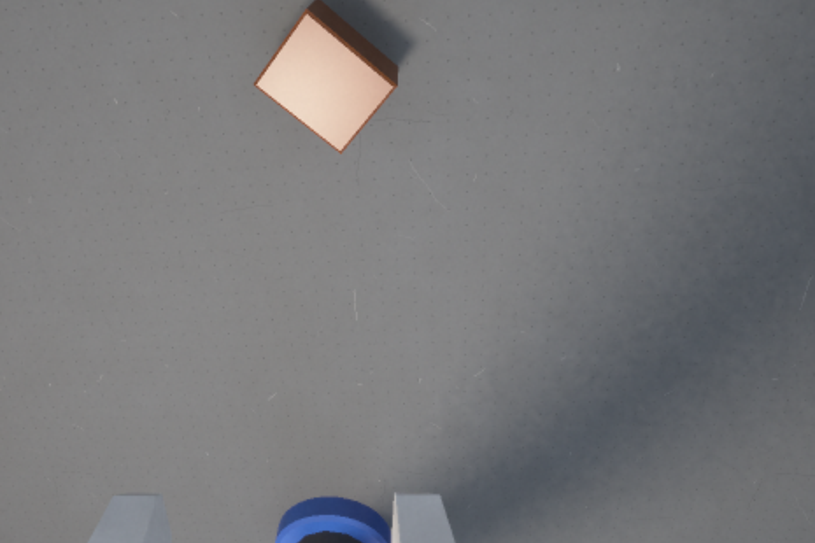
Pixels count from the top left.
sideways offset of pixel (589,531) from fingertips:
7.6 inches right.
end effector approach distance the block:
8.6 inches.
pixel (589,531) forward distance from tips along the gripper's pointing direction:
9.1 inches.
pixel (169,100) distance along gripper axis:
10.6 inches.
